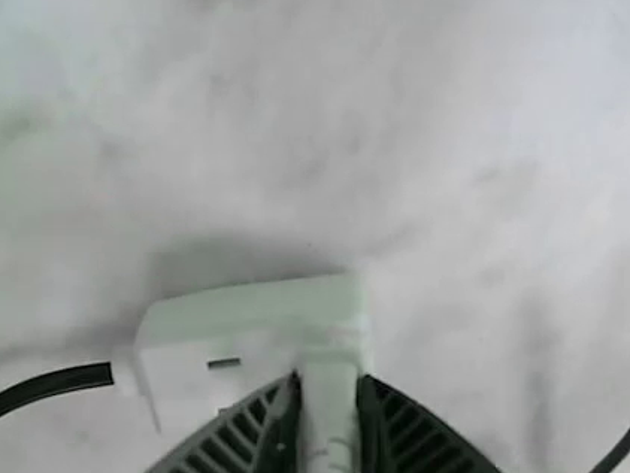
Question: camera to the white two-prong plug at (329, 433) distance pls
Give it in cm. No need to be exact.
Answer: 12

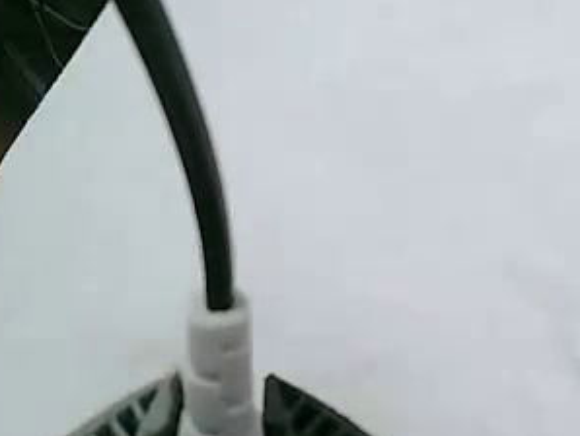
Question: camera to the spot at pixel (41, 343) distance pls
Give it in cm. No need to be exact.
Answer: 40

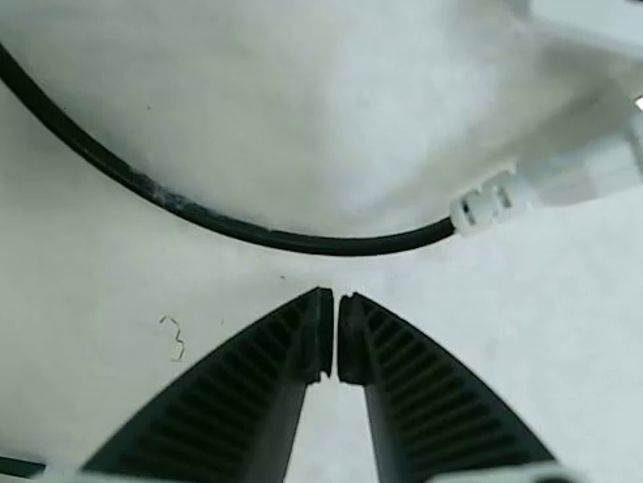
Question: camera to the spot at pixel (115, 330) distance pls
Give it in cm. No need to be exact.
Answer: 16

